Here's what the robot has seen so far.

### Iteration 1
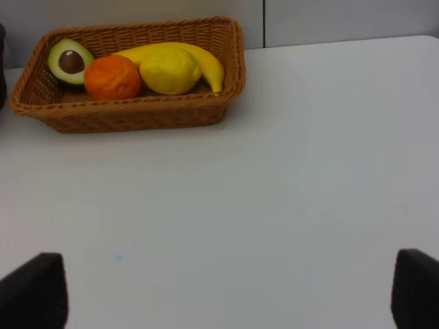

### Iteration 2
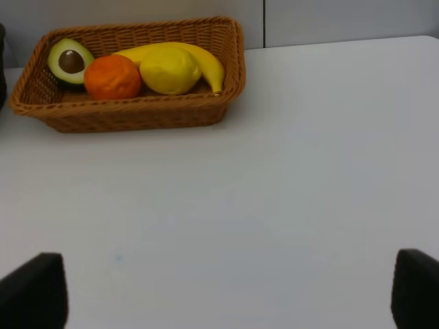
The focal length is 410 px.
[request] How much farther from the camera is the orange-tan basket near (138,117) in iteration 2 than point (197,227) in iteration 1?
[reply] 7.9 cm.
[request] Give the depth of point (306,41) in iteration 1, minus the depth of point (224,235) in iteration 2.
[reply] 23.0 cm.
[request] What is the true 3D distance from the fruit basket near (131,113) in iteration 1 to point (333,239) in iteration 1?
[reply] 27.6 cm.
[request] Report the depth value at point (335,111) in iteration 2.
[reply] 55.3 cm.
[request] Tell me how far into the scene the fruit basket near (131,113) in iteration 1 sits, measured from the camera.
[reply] 50.6 cm.
